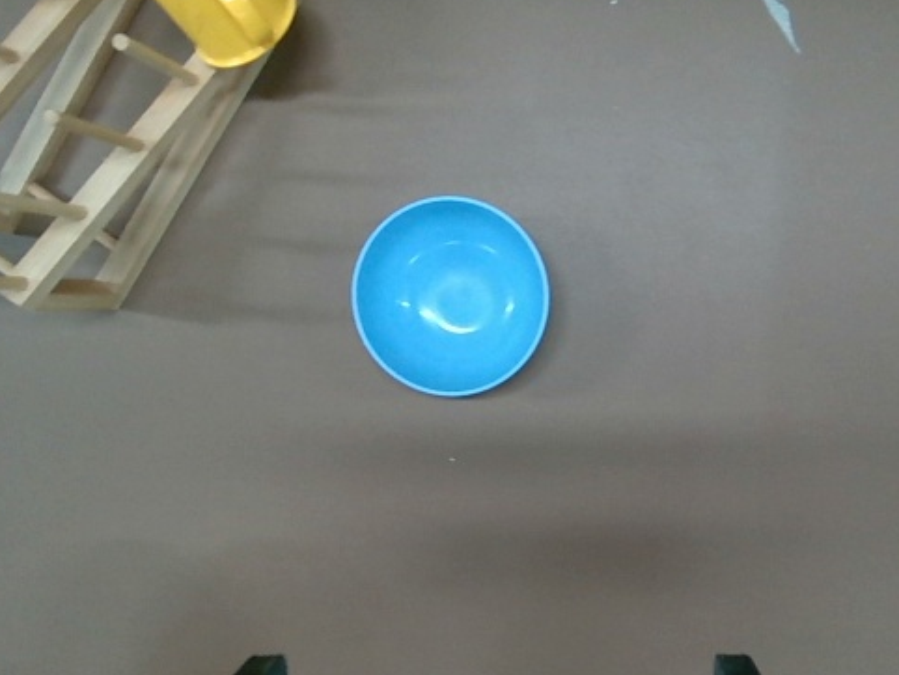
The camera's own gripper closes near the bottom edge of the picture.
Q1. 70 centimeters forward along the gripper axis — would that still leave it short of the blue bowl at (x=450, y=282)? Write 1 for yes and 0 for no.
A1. 0

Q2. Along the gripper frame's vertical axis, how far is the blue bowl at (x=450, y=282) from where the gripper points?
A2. 11.4 centimeters up

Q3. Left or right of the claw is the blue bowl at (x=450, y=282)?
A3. left

